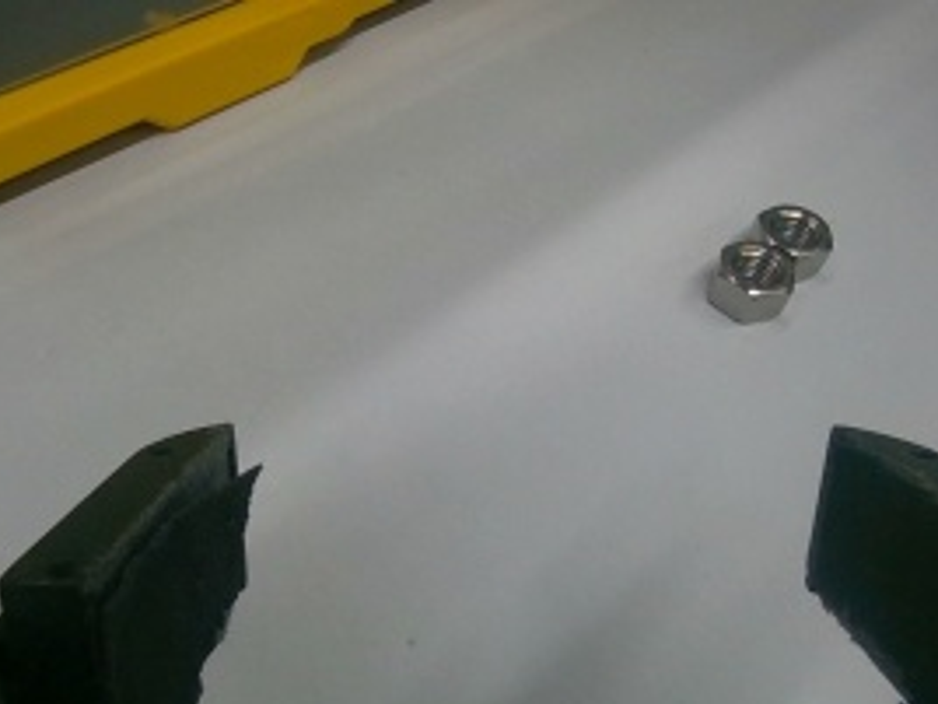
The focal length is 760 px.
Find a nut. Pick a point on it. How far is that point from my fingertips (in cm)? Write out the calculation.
Where the fingertips would meet: pixel (531, 464), depth ≈ 11.2 cm
Nut: pixel (754, 281), depth ≈ 21.5 cm
Ahead = object depth - fingertip depth = 21.5 - 11.2 = 10.3 cm
Right of the fingertips ≈ 7.3 cm
Down from the fingertips ≈ -4.6 cm
Total distance = √(ahead² + right² + down²) = √(10.3² + 7.3² + (-4.6)²) = 13.4 cm
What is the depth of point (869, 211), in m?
0.246
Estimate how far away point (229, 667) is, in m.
0.160
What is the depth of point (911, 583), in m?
0.083
